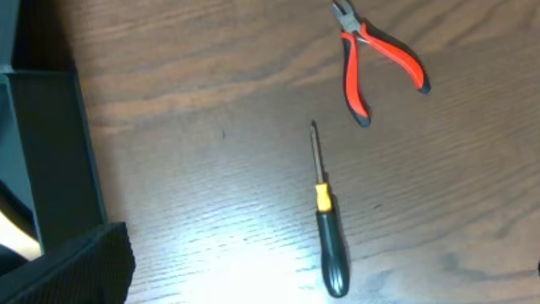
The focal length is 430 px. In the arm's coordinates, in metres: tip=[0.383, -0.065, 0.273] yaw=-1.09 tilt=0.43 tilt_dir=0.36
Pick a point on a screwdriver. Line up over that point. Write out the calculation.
Screwdriver: at (327, 228)
Going straight down, the gripper lands at: (316, 140)
Offset right in the image ≈ 0.009 m
Offset up in the image ≈ -0.076 m
Image right, in the arm's axes = (cos(yaw), sin(yaw)) = (cos(-1.09), sin(-1.09)) = (0.462, -0.887)
Image up, in the arm's axes = (-sin(yaw), cos(yaw)) = (0.887, 0.462)
Move = offset right * image right + offset up * image up = 0.009 * (0.462, -0.887) + (-0.076) * (0.887, 0.462) = (-0.063, -0.043) m
New position = tip + move = (0.383, -0.065) + (-0.063, -0.043) = (0.320, -0.108) m
Distance to move = sqrt((-0.063)^2 + (-0.043)^2) = 0.076 m
Already lined up (within 0.02 m)? 0.076 >= 0.02, so no
